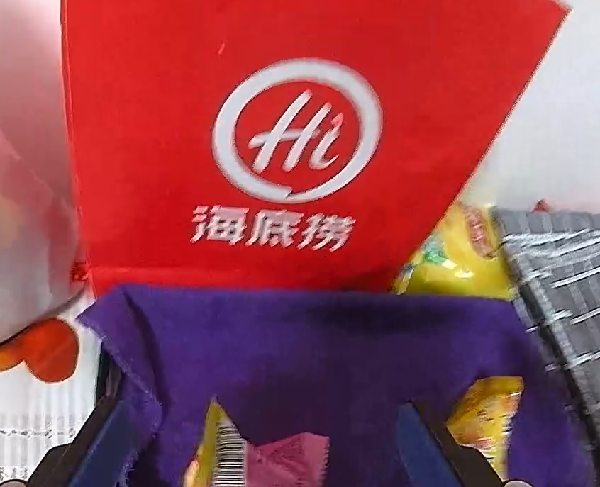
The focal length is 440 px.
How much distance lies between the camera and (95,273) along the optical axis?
252 millimetres

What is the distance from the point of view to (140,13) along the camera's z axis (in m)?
0.147

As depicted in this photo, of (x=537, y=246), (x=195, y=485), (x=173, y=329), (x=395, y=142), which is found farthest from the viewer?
(x=537, y=246)

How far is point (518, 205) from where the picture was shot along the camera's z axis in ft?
1.593

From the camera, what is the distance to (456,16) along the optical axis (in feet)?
0.562

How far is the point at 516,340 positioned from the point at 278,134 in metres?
0.265

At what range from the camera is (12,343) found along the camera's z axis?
0.798 feet

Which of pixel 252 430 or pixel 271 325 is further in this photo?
pixel 271 325

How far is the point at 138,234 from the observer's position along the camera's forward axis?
0.783 ft

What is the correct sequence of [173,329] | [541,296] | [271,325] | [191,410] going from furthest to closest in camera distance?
1. [541,296]
2. [271,325]
3. [173,329]
4. [191,410]

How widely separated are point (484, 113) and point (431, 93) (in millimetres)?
37

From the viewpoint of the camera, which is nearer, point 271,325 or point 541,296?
point 271,325

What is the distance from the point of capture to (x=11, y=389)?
220 mm

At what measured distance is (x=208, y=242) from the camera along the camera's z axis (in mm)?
255

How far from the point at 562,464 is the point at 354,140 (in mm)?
273

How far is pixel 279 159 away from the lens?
221 millimetres

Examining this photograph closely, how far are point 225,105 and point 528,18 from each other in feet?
0.506

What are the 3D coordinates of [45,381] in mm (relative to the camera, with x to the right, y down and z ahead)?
(-162, 85, 233)

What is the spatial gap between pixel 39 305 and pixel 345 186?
0.690 feet

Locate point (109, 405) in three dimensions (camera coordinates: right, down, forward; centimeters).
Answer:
(-4.7, 3.9, 9.5)

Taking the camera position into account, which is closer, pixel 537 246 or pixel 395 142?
pixel 395 142

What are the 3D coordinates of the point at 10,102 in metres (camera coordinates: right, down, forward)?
(-0.197, -0.105, 0.243)

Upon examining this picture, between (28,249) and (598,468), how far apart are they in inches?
17.96
